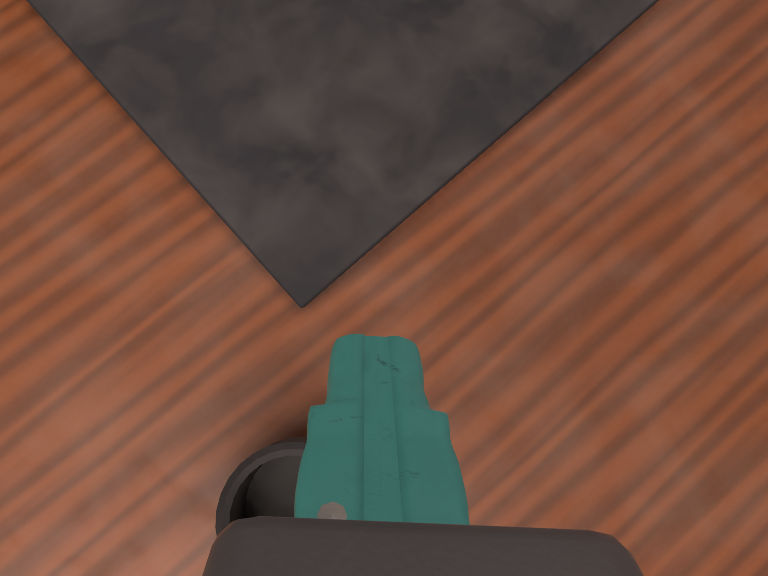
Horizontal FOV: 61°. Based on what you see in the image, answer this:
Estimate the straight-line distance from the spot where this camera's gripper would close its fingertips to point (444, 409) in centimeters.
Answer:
19.1

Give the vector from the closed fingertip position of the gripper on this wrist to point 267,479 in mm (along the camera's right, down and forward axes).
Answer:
(-57, 79, 167)

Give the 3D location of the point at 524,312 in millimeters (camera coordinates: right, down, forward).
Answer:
(78, 14, 362)

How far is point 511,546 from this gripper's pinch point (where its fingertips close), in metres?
0.121

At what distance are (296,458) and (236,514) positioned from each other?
4.5 cm

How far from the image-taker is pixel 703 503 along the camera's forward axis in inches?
13.72

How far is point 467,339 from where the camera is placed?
357 millimetres

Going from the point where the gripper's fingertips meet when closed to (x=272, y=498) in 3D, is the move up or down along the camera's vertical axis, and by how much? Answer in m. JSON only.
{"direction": "down", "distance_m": 0.088}

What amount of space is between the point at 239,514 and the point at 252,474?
0.063 feet

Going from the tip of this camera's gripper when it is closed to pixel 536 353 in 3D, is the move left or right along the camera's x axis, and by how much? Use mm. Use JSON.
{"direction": "right", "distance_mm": 87}

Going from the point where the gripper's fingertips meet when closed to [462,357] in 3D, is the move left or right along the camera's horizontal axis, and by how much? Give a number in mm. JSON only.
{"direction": "right", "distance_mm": 46}

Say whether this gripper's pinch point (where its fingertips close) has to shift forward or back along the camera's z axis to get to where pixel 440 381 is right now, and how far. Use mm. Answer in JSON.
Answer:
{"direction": "forward", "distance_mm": 185}

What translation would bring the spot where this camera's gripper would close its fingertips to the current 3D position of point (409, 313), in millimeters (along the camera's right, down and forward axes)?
(17, -6, 190)

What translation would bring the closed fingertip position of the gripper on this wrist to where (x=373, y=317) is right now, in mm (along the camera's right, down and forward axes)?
(-3, -4, 189)

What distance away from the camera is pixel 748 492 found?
351 mm

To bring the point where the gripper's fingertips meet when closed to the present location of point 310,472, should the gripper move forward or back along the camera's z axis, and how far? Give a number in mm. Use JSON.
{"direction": "back", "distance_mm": 61}

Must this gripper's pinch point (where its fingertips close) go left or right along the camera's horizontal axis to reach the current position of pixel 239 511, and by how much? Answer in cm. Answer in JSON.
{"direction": "left", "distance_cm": 6.7}

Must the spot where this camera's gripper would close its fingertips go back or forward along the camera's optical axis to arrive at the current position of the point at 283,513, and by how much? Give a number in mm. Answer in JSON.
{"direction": "forward", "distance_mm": 164}

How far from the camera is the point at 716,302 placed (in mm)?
369

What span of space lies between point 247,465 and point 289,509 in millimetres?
59
